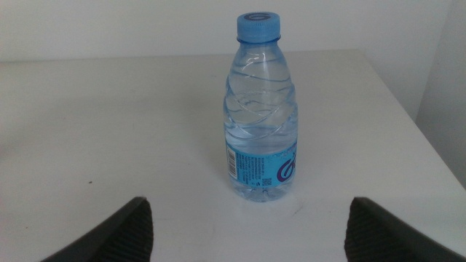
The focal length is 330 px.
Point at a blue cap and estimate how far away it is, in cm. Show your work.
Pixel: (258, 22)
Edge pixels: (238, 28), (280, 26)
Apparent span = √((280 − 238)² + (28 − 26)²) = 42 px
Physical span ≈ 3.0 cm
Distance = focal length × physical span ÷ apparent span = 330 × 3.0 ÷ 42 = 23.6 cm
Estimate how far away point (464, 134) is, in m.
0.535
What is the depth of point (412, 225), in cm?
27.7
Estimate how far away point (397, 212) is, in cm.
29.0
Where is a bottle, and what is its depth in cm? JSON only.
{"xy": [259, 102], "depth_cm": 25.1}
